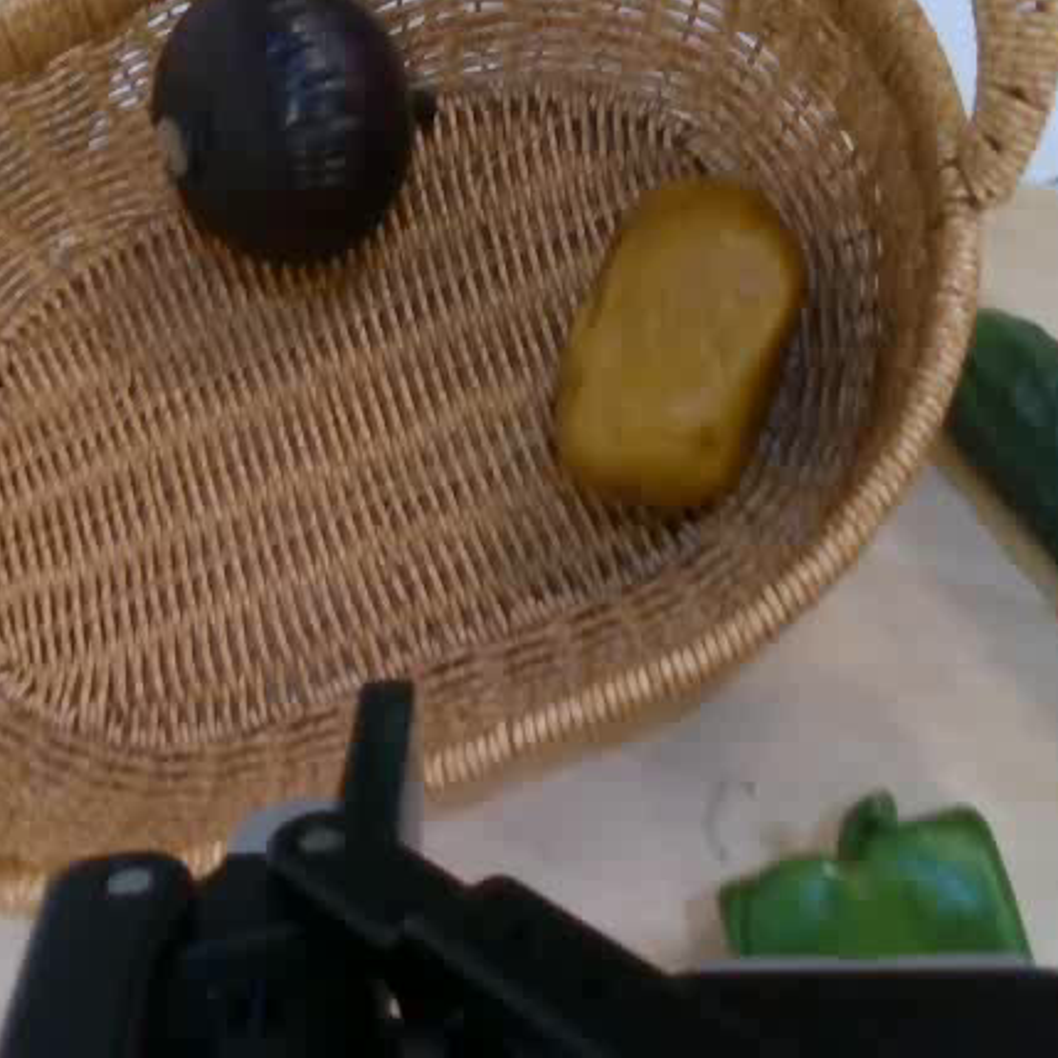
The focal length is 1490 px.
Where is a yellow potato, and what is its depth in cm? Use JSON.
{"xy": [686, 319], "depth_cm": 38.0}
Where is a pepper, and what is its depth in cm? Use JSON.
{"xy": [921, 886], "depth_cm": 33.3}
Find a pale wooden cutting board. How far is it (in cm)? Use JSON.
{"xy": [933, 676], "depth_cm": 40.7}
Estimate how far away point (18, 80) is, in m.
0.434
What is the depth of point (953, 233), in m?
0.349
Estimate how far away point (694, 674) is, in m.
0.337
